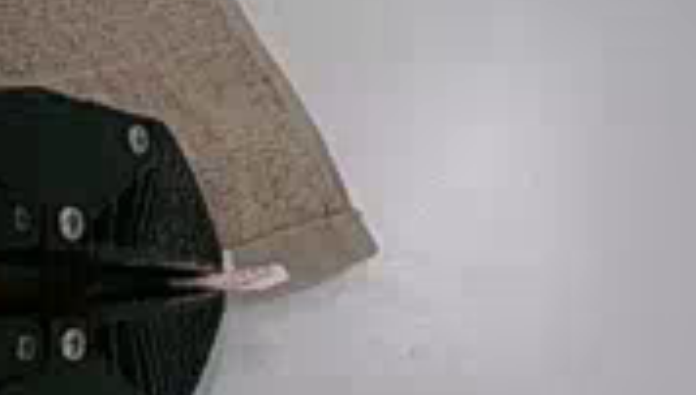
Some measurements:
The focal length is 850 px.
> What is the direct line distance between pixel (x=349, y=76) and pixel (x=111, y=37), in inches? No need to be exact. Don't use digits.
three inches
> Camera-to-pixel (x=111, y=37) range, in inches? No need to be exact. Don't use digits.
nine inches
> i need the depth for pixel (x=349, y=76)
In inches, please. No need to be exact. Don't use digits.
eleven inches
